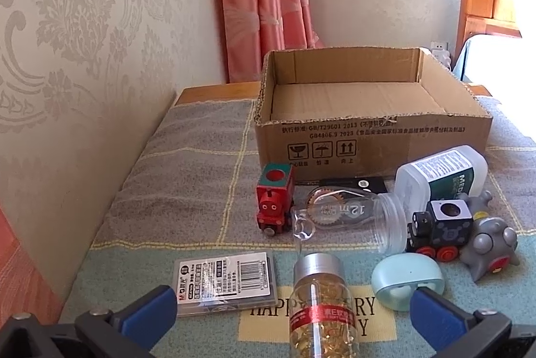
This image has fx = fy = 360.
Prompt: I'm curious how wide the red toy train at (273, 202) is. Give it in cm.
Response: 3.3 centimetres

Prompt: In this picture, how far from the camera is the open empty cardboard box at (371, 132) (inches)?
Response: 13.7 inches

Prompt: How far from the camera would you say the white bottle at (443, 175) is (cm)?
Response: 29.4 centimetres

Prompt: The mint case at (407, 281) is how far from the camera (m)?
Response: 0.264 metres

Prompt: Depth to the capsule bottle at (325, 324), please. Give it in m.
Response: 0.222 metres

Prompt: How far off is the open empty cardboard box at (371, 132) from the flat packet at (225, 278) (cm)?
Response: 19.8 centimetres

